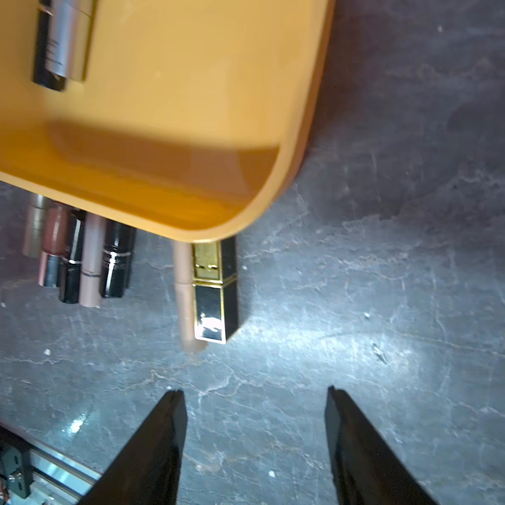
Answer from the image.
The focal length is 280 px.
(1) Does the gold-and-black lipstick near (213, 293) appear on the left or right relative to the tool tip?
Solution: left
(2) How far should the end effector advance along its axis to be level with the gold-and-black lipstick near (213, 293) (metres)? Round it. Number only.
Solution: 0.09
